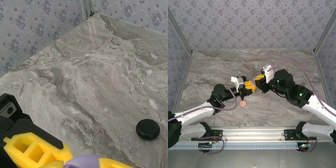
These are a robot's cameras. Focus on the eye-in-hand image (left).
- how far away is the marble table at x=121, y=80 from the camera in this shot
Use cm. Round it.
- Roughly 58cm from the viewpoint.
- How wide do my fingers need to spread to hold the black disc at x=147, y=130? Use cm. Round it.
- 5cm wide.
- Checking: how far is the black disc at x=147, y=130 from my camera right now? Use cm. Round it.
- It's 44cm away.
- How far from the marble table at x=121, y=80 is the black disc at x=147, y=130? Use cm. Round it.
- Somewhere around 18cm.
